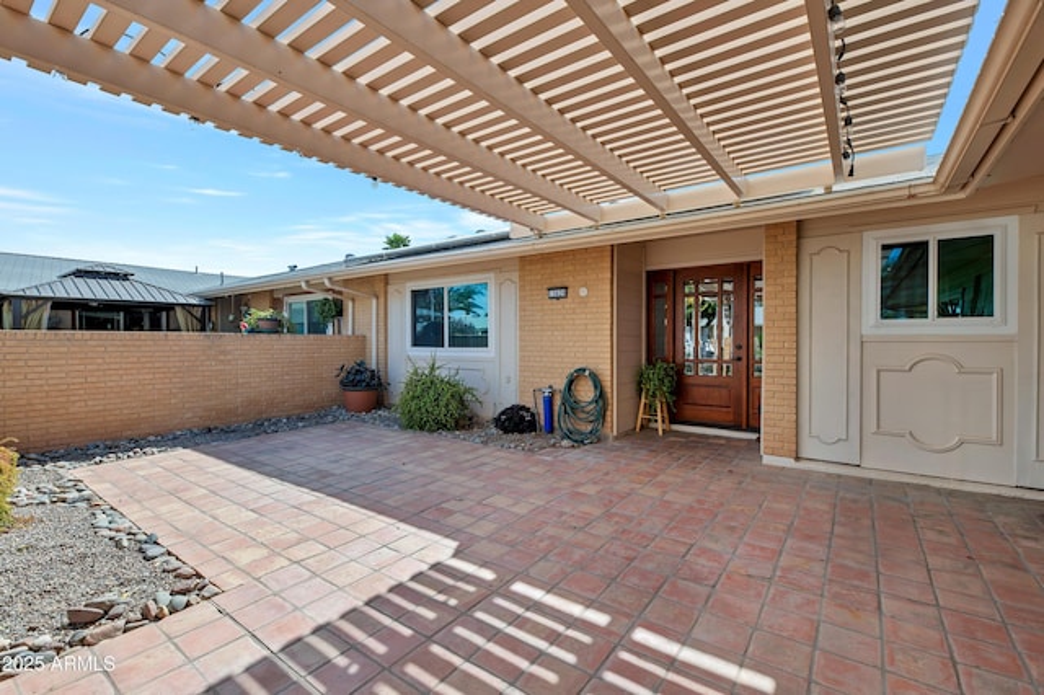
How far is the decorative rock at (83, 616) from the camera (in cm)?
211.5
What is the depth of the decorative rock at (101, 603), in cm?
222.8
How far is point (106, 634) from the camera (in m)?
2.02
